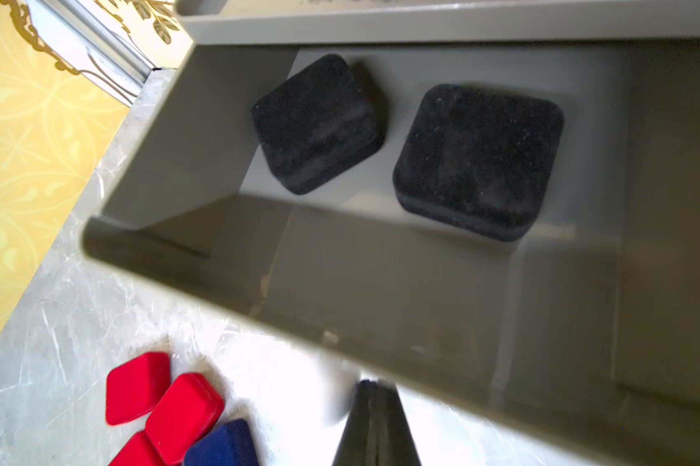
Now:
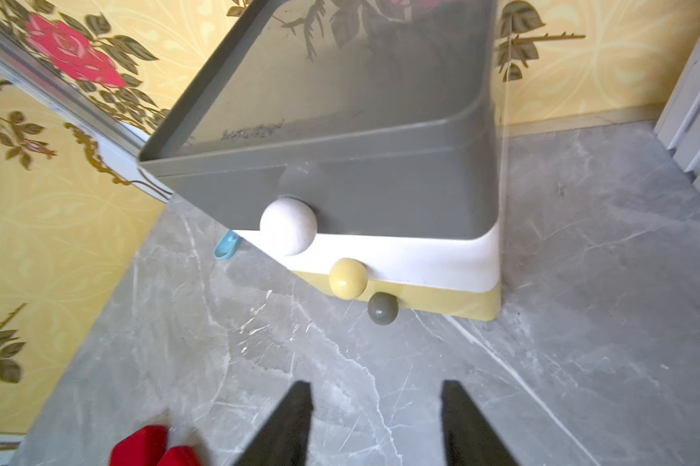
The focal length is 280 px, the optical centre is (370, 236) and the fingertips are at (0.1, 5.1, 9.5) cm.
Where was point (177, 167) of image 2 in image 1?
[243, 31]
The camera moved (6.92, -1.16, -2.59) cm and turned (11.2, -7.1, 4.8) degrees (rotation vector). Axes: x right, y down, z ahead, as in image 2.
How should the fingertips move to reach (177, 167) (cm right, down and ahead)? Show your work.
In image 1: (243, 31)
Lens distortion: small
Without the rotation = (243, 31) rotated by (-11.2, 7.1, -4.8) degrees = (282, 120)
Shift in x = 282 - 177 = 105 px
Pixels from centre = 282 - 370 = -88 px
Depth = (focal length × move right - pixels from centre × move ahead) / shift = (280 × 6.92 - (-88) × (-2.59)) / 105 = (1937.6 - 227.92) / 105 = 1709.68 / 105 = 16.3 cm
Right of the camera ≈ -11.3 cm
Down from the camera ≈ -3.8 cm
From the fingertips = (right, down, depth) - fingertips = (-11.3, -3.8, 16.3) - (0.1, 5.1, 9.5) = (-11.4, -8.9, 6.8) cm
Between the fingers? no
